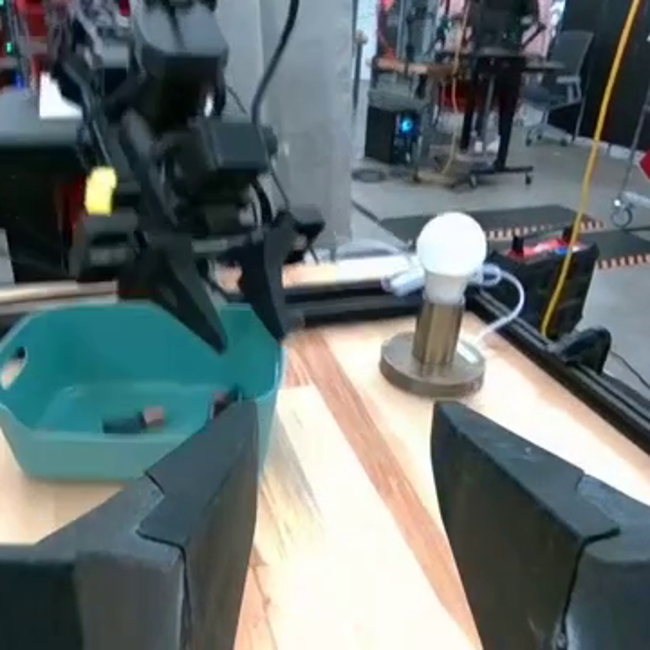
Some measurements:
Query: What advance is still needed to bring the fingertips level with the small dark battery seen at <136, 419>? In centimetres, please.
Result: 32.7 centimetres more.
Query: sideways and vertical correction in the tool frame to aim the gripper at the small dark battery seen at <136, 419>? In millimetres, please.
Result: Move 134 millimetres left and 182 millimetres down.
